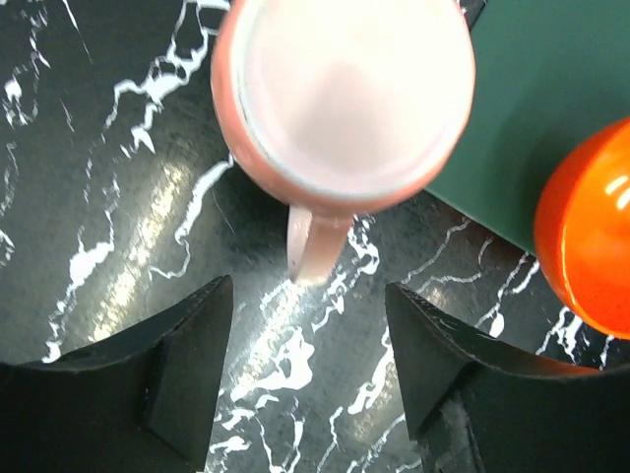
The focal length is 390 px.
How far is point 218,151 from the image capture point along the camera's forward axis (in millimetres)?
192

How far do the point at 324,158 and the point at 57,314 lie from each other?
171 mm

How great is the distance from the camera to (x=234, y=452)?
0.764 ft

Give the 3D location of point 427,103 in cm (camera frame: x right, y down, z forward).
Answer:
(3.4, -4.1, 11.5)

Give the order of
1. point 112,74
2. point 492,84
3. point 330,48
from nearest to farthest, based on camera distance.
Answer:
1. point 330,48
2. point 112,74
3. point 492,84

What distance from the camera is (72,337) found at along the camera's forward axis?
201 millimetres

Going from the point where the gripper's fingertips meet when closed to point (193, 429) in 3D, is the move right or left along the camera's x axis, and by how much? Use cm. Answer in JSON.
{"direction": "left", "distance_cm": 3.0}

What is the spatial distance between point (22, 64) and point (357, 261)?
18.6cm

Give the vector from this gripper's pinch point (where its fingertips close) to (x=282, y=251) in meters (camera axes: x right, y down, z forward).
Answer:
(-0.017, -0.013, 0.060)

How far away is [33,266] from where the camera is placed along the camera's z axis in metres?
0.189

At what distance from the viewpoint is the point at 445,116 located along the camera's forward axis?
118 millimetres

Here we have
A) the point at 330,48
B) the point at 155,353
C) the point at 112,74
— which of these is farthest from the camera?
the point at 112,74

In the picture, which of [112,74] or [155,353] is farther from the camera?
[112,74]

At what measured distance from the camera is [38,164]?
0.180m

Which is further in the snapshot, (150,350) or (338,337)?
(338,337)

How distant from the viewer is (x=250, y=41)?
10.3 centimetres

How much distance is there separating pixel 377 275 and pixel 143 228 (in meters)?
0.129

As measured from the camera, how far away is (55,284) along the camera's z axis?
7.60 inches

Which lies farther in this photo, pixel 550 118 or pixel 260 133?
pixel 550 118

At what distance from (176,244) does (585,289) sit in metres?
0.212

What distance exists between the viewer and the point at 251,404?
0.227 meters

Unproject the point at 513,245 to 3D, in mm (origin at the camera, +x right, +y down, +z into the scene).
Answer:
(121, 4, 233)

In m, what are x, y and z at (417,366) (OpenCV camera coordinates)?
(0.028, 0.034, 0.105)

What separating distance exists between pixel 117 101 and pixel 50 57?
3.2cm

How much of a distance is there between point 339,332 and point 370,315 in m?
0.021

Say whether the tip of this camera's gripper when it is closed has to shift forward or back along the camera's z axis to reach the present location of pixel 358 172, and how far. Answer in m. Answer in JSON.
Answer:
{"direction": "back", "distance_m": 0.031}

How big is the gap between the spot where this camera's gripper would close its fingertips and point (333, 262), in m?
0.014
